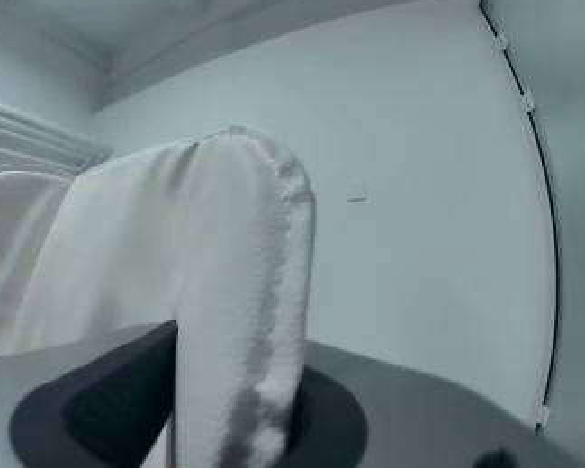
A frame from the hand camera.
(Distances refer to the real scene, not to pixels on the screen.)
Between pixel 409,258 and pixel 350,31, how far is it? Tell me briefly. Looks like 1.3 m.
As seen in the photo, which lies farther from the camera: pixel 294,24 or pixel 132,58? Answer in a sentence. Pixel 132,58 is further.
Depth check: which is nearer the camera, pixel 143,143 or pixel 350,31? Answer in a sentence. Pixel 350,31 is nearer the lens.
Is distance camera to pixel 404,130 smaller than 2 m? yes
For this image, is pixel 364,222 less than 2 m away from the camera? yes
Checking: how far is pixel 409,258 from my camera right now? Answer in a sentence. I'd estimate 1.4 m.
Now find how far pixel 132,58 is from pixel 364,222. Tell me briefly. 2.8 m or so.
